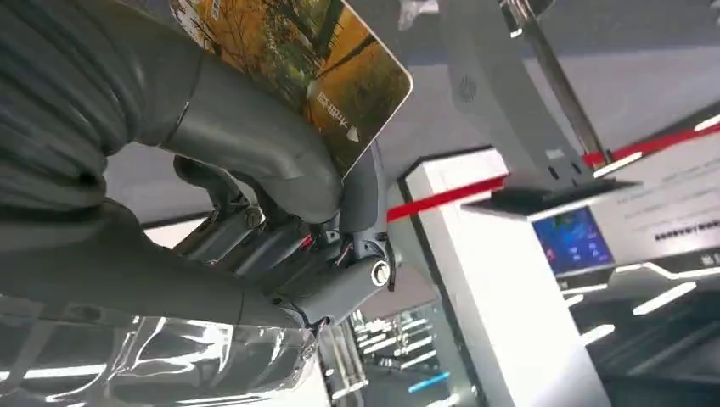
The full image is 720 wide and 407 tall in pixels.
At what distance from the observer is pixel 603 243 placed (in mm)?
6434

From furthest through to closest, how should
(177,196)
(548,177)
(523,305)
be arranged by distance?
(523,305)
(177,196)
(548,177)

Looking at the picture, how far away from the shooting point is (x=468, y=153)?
374.9 cm

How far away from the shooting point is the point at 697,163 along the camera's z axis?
18.006 feet

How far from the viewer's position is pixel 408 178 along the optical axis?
3805 mm

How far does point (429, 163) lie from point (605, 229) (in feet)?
15.772

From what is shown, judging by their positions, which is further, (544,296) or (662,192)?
(662,192)

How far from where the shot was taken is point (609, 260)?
640.4cm

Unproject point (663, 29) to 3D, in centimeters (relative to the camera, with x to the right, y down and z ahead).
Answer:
(213.2, -125.0, 255.9)

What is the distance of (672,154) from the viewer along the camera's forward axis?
568.6 cm

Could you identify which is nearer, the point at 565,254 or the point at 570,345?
the point at 570,345

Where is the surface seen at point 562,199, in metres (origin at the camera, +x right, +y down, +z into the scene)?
(0.600, -0.020, 1.084)

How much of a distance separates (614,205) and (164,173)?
275.88 inches

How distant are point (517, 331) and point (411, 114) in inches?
86.33

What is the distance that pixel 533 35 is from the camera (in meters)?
1.735

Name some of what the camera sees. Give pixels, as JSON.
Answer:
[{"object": "card", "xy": [300, 60]}]

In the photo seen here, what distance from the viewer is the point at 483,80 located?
126.5 centimetres

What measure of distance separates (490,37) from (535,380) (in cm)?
303.9
